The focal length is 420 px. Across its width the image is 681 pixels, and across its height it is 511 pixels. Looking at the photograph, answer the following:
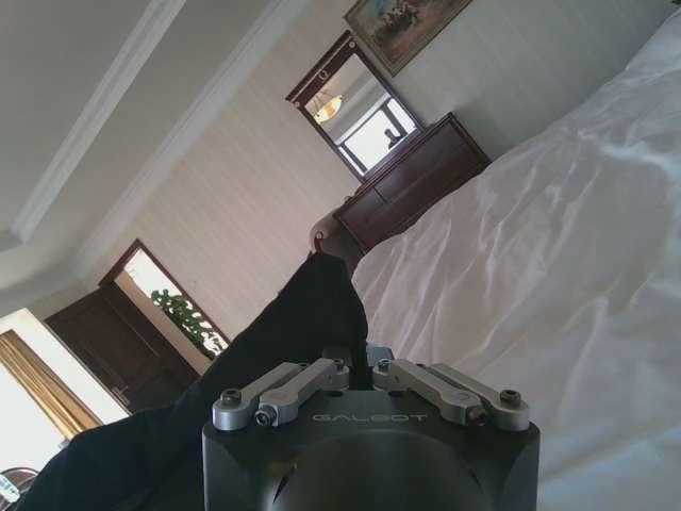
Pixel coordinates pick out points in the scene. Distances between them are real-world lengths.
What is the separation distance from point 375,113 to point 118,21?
1878mm

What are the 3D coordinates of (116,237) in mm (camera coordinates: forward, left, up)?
(4536, 2392, 240)

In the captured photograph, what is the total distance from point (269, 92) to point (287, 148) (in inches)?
19.50

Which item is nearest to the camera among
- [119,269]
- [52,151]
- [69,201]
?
[52,151]

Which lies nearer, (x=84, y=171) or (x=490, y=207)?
(x=490, y=207)

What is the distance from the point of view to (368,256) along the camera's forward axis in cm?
164.9

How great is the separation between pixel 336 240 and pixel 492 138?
145.4cm

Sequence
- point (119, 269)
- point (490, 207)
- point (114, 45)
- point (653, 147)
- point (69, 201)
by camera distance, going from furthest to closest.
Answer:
point (119, 269)
point (69, 201)
point (114, 45)
point (490, 207)
point (653, 147)

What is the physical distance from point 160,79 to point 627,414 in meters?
3.421

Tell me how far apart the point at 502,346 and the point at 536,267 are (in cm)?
15.3

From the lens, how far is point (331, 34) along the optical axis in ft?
10.860

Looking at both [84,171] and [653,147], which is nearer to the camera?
[653,147]

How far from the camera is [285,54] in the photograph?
3.454 meters

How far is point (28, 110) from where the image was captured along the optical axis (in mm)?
2491

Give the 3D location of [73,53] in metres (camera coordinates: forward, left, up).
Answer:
(2.387, 1.510, 1.192)

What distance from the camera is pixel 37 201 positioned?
3.281 meters

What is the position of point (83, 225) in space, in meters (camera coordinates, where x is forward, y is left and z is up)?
(4.073, 2.476, 0.342)

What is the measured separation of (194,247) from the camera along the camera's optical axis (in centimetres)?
432.3

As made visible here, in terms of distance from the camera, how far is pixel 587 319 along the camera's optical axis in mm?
411

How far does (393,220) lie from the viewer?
3.176 meters

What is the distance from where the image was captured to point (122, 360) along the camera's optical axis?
4424mm

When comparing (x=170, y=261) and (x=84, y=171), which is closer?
(x=84, y=171)

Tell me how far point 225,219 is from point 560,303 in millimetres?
3914
